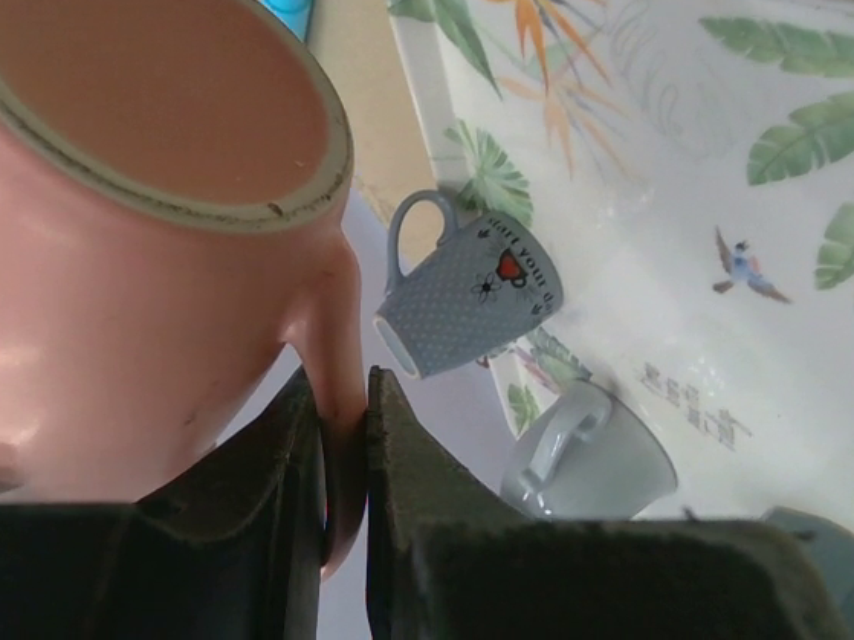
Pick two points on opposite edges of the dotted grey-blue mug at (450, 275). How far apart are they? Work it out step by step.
Actual size ≈ 9.3 cm
Edge pixels: (376, 322), (527, 229)
Apparent size = √((527 - 376)² + (322 - 229)²) = 177 px
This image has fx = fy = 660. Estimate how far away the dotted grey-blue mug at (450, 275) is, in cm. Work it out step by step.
Distance = focal length · actual size / apparent size = 660 · 9.3 / 177 = 34.7 cm
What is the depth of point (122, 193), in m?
0.071
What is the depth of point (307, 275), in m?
0.091
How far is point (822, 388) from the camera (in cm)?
23.1
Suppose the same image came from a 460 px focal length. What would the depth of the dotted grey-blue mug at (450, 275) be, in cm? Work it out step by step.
Distance = focal length · actual size / apparent size = 460 · 9.3 / 177 = 24.2 cm
